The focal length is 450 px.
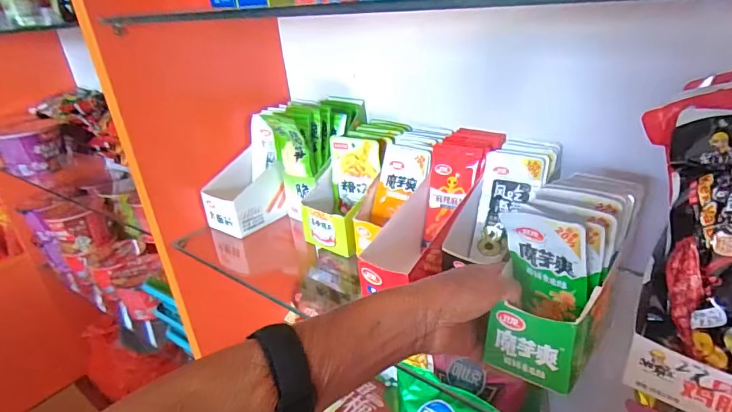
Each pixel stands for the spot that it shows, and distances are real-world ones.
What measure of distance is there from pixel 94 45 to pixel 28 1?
47.8cm

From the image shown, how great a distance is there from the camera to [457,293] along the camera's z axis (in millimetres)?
336

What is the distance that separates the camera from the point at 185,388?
25.9 cm

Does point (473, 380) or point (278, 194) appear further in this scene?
point (278, 194)

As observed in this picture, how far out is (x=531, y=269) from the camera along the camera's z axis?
1.247ft

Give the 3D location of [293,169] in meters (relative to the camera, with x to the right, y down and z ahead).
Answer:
(-0.110, -0.056, 0.694)

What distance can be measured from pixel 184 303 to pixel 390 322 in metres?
0.542

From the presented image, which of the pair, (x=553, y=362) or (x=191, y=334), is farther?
(x=191, y=334)

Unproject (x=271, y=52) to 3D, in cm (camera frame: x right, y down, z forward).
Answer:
(-15.9, -26.0, 77.6)

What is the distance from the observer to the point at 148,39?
0.627 m

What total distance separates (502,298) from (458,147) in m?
0.267

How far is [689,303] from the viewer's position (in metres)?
0.367

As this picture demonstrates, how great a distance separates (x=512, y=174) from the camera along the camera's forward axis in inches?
21.48

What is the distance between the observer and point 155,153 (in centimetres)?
71.7

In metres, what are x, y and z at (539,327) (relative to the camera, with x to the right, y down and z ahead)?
(0.135, 0.095, 0.344)

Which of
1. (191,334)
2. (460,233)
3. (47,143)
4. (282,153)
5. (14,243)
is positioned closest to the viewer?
(460,233)

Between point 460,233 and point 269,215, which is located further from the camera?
point 269,215

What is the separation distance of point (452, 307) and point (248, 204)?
0.451 metres

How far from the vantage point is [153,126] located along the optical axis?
0.691 metres

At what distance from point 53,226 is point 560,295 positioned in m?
1.185

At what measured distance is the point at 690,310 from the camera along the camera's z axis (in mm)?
367

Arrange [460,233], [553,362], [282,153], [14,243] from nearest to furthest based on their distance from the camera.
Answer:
[553,362]
[460,233]
[282,153]
[14,243]

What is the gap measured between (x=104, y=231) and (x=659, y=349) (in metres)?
1.210
